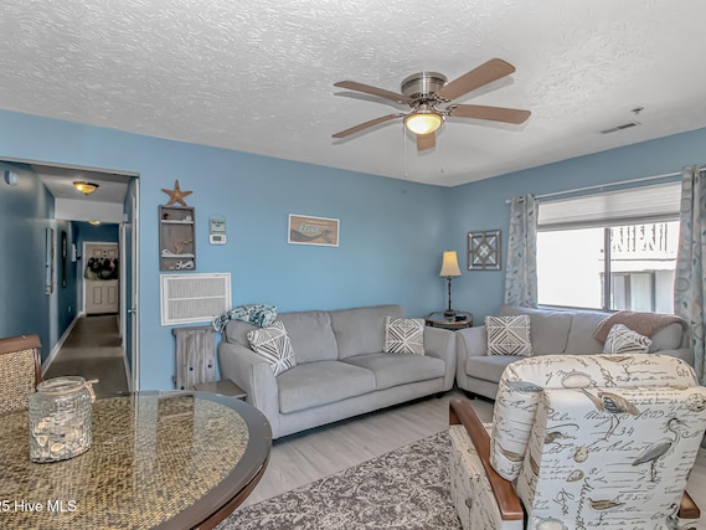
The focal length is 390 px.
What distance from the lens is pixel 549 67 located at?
2.21 m

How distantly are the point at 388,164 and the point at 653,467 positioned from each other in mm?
3579

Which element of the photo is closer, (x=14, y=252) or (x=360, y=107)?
(x=360, y=107)

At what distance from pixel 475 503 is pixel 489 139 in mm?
2828

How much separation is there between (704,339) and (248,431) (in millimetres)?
3551

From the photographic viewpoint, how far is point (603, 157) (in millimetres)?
3797

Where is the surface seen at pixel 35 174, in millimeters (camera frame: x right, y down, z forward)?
(-3518, -1004, 4447)

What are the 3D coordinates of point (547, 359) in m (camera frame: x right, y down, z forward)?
(0.68, 0.33, 1.36)

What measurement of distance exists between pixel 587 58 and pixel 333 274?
3.06 m

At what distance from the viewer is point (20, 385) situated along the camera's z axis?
66.9 inches

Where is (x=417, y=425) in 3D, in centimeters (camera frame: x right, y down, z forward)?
(56, 139, 340)

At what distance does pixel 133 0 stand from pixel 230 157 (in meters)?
2.14

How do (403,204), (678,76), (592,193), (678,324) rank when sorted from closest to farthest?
(678,76) < (678,324) < (592,193) < (403,204)

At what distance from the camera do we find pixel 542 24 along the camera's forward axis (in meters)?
1.81

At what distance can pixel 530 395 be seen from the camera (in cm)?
130

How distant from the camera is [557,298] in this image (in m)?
4.38

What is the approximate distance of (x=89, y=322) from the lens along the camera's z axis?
9470 millimetres

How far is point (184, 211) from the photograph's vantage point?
357 centimetres

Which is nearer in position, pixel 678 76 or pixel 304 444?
pixel 678 76

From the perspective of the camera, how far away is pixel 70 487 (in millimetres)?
989

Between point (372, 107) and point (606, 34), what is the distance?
54.5 inches

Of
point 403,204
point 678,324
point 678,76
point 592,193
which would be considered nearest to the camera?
point 678,76

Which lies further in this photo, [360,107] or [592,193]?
[592,193]
